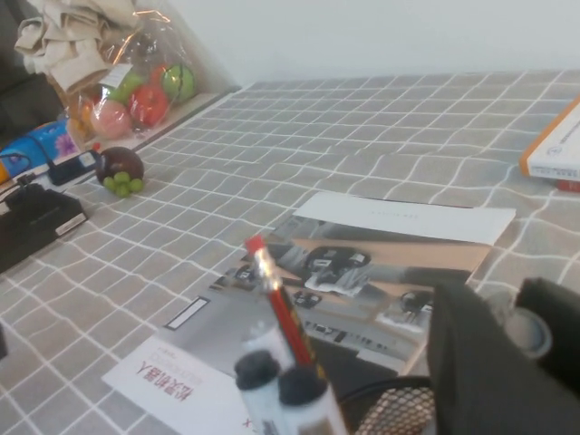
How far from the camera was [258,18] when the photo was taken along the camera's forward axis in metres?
0.973

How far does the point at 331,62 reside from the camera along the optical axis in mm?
911

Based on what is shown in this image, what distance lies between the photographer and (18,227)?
707mm

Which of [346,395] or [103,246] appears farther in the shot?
[103,246]

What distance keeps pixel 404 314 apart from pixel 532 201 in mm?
162

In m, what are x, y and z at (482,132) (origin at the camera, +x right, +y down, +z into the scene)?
(0.212, -0.096, 0.585)

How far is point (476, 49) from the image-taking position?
2.387ft

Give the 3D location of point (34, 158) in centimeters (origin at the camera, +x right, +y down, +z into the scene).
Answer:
(-44.7, -11.8, 99.8)

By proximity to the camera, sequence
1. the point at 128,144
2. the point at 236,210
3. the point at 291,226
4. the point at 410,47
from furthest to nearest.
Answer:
1. the point at 128,144
2. the point at 410,47
3. the point at 236,210
4. the point at 291,226

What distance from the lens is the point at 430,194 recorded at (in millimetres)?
512

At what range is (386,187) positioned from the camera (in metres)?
0.549

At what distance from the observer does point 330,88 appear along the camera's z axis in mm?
882

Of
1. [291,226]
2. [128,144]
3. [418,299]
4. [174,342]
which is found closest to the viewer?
[418,299]

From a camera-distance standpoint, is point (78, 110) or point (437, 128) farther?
point (78, 110)

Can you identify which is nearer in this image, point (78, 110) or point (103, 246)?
point (103, 246)

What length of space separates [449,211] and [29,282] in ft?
1.507

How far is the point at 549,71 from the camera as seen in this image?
0.671m

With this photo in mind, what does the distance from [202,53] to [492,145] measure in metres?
0.759

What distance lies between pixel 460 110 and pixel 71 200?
1.685 ft

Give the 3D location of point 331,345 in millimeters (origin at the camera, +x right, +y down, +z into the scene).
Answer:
(34, 85, 379)

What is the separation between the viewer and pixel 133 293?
52.9cm

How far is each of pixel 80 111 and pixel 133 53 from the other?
6.58 inches

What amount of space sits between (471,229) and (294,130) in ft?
1.248
